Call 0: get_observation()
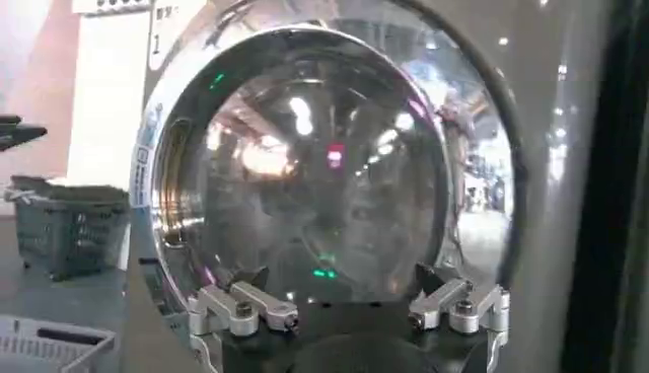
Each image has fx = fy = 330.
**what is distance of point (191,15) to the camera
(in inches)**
20.1

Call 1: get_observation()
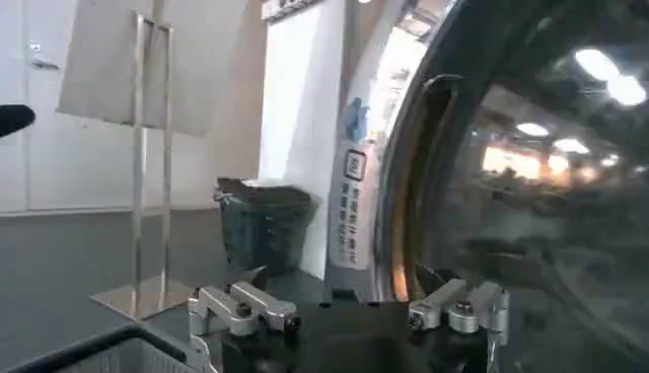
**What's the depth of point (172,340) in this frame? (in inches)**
24.8

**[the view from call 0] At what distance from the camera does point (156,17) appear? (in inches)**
20.4

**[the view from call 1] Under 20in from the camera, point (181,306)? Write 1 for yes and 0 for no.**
0

